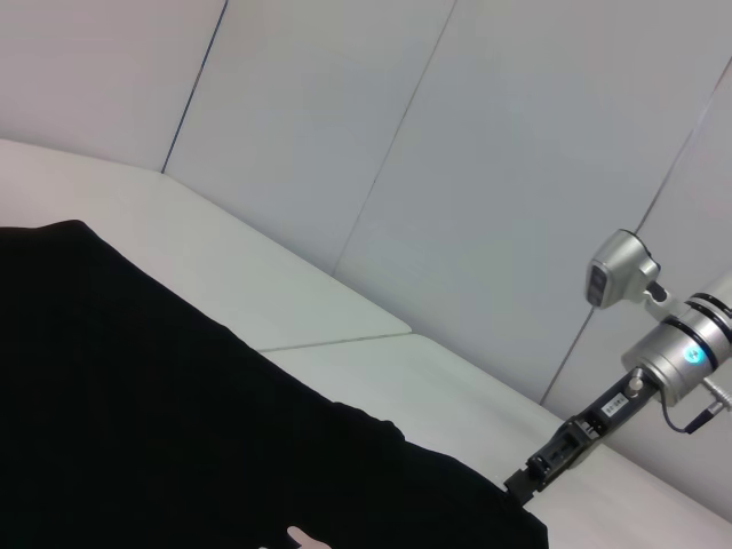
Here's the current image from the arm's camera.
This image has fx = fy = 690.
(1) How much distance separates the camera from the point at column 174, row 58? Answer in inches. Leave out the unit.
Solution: 43.2
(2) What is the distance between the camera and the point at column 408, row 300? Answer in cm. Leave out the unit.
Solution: 100.2
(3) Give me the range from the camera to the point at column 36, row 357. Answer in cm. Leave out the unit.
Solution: 48.8
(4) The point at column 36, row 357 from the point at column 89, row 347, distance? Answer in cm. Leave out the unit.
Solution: 4.8
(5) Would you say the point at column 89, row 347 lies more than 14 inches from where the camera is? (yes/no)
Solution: yes
